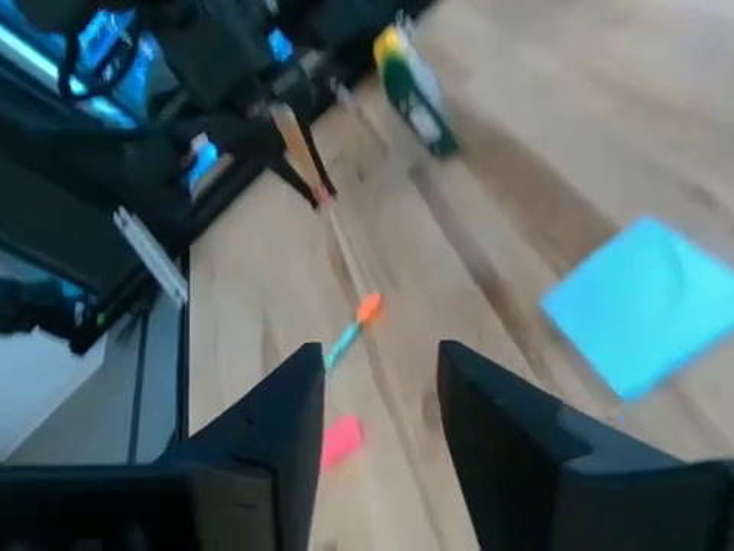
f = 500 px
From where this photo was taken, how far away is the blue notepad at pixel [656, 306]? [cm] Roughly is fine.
26
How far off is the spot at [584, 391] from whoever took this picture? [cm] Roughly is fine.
26
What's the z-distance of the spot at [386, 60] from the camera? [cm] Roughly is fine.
41
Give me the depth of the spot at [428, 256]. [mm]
386
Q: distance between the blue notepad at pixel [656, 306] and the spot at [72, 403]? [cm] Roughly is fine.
338
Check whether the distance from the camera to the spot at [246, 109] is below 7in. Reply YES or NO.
NO.
